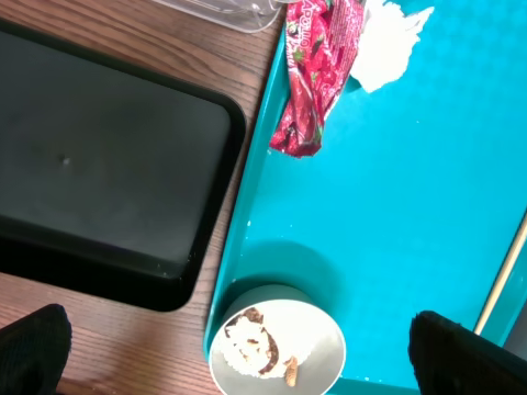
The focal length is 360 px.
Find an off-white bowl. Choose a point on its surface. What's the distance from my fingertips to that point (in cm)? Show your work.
Where the fingertips would meet: at (238, 324), depth ≈ 9.5 cm
Off-white bowl: at (278, 300), depth ≈ 30.8 cm
Forward = object depth - fingertip depth = 30.8 - 9.5 = 21.3 cm
Right of the fingertips ≈ 3.2 cm
Down from the fingertips ≈ 5.4 cm
Distance = √(forward² + right² + down²) = √(21.3² + 3.2² + 5.4²) = 22.2 cm
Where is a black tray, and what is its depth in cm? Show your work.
Position in the image: (63, 151)
Opposite edges: (15, 275), (72, 45)
Apparent size = √((72 - 15)² + (275 - 45)²) = 237 px
Actual size ≈ 19.3 cm
Depth = focal length · actual size / apparent size = 360 · 19.3 / 237 = 29.3 cm
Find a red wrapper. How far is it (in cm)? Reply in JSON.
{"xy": [324, 21], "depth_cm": 25.3}
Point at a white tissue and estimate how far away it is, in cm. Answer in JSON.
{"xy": [388, 42], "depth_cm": 25.5}
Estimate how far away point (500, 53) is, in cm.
29.4
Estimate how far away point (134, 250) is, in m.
0.325
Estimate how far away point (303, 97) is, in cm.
27.1
